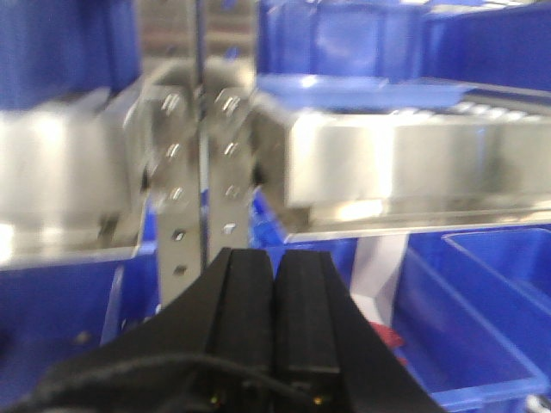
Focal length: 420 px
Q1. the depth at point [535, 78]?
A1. 76.9 centimeters

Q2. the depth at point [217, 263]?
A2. 10.8 centimeters

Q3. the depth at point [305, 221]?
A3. 34.5 centimeters

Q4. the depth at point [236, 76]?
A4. 41.7 centimeters

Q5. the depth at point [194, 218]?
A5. 46.1 centimeters

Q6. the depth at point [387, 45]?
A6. 87.7 centimeters

